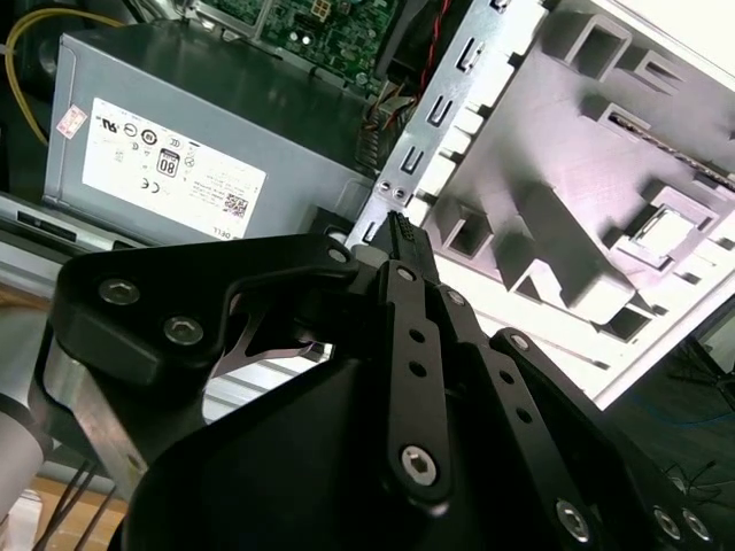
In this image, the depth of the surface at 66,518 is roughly 49.0cm.
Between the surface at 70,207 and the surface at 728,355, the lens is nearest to the surface at 70,207.
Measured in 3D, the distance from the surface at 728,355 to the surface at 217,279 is 164.3cm.
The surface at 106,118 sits 19.5cm from the camera.
